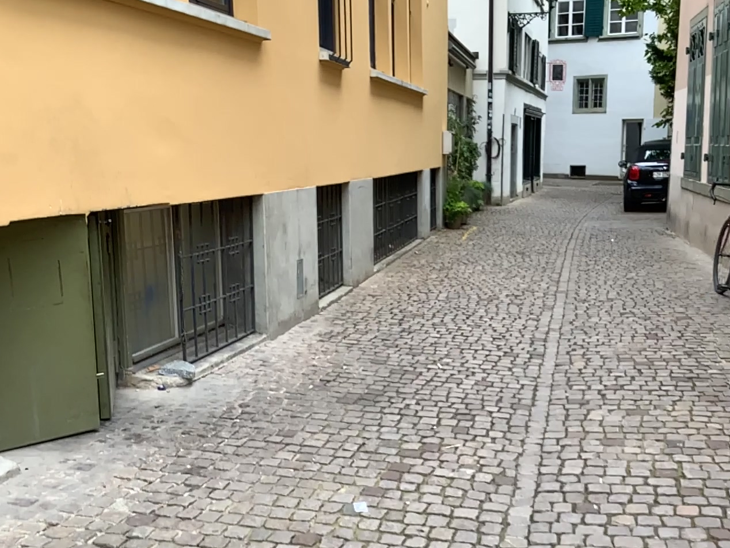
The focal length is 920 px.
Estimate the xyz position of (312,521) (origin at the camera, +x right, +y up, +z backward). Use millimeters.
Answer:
(-201, -949, -3528)

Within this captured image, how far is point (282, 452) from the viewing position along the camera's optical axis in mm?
4284

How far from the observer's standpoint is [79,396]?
4.52m

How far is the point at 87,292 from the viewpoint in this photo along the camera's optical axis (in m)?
4.55

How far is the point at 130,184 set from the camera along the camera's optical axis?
185 inches

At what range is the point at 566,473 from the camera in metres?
3.97

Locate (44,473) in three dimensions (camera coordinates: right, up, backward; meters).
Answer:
(-1.33, -0.83, -3.91)

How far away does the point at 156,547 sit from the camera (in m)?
3.27

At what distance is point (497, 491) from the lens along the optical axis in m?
3.82

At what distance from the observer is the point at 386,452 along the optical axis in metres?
4.30

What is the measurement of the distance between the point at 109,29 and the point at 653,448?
326 centimetres

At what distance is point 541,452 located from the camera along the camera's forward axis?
4.26 m

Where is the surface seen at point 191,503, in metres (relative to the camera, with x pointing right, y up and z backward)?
(-0.68, -0.91, -3.66)
